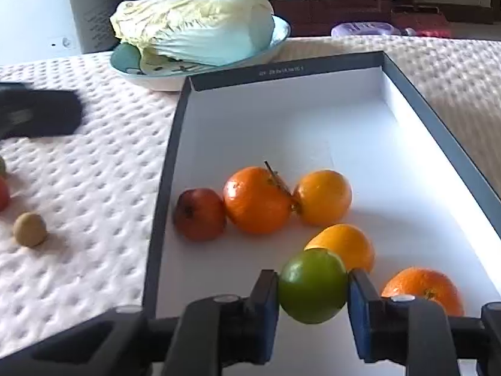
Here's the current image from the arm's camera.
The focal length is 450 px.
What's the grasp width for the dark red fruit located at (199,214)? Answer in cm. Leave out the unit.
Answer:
3.0
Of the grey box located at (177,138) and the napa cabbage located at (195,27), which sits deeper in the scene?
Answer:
napa cabbage
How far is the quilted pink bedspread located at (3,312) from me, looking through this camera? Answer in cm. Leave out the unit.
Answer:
21.4
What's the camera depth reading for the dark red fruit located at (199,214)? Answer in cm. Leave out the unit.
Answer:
24.0
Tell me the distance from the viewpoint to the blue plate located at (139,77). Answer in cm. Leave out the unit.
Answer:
39.8
